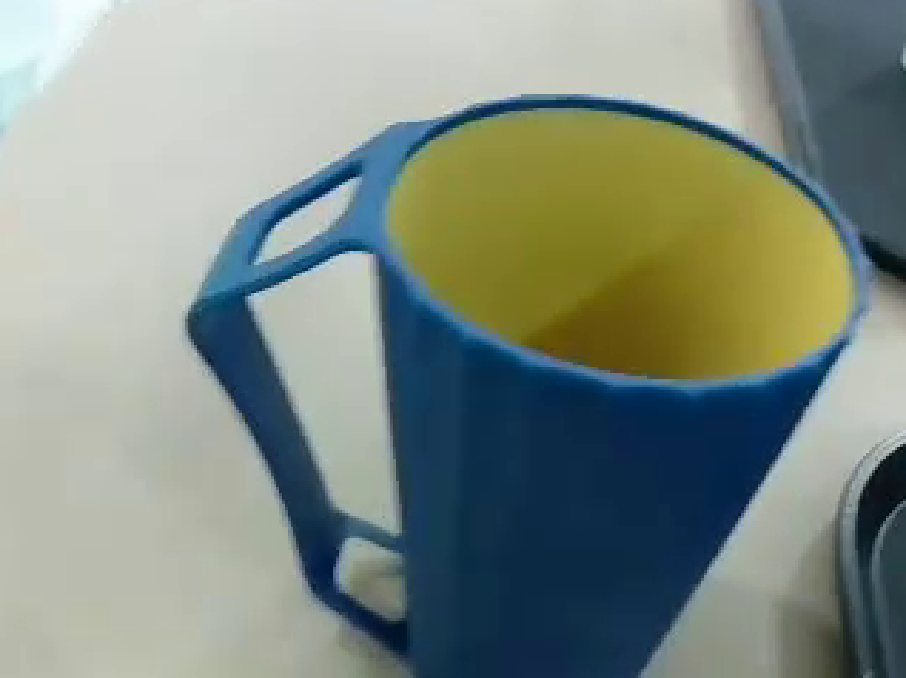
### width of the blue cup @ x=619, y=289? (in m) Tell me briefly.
The real width of the blue cup @ x=619, y=289 is roughly 0.095 m.

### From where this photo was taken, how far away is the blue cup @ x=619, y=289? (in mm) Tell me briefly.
From the lens, the blue cup @ x=619, y=289 is about 205 mm away.

